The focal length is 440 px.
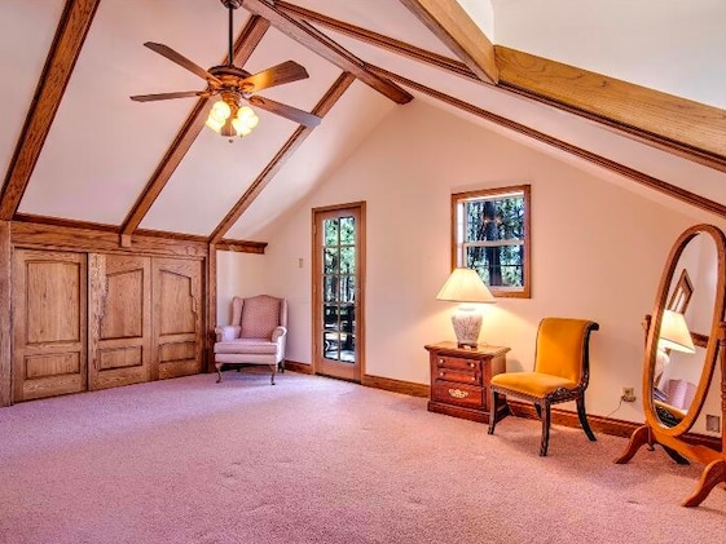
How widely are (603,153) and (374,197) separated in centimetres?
279

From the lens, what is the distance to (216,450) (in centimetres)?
313

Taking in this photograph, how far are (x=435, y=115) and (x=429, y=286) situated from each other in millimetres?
1813

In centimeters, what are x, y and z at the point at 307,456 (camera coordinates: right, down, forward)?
(-38, 127, 304)

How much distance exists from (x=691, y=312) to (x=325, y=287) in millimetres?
3872

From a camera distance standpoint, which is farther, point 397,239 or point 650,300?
point 397,239

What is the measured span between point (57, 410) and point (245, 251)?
119 inches

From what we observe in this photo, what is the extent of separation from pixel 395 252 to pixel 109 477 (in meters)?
3.37

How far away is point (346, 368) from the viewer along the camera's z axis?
5.46m

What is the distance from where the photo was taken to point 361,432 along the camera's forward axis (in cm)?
358

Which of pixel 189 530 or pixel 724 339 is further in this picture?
pixel 724 339

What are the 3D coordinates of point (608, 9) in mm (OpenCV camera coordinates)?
(907, -970, 1666)

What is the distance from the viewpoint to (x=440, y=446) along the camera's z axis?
3.28 metres

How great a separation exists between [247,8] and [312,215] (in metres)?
2.95

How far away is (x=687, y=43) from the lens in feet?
5.01

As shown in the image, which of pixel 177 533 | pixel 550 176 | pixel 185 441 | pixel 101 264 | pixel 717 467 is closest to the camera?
pixel 177 533

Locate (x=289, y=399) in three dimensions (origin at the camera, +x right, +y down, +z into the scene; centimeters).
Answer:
(-76, 131, 454)

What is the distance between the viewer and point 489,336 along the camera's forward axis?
14.2 ft

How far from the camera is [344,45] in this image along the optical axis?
3565 mm

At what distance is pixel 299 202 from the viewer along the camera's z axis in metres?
5.93

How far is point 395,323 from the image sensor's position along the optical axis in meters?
5.00

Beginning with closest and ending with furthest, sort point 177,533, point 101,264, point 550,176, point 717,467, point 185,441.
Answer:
point 177,533 → point 717,467 → point 185,441 → point 550,176 → point 101,264

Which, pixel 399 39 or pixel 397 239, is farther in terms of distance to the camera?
pixel 397 239
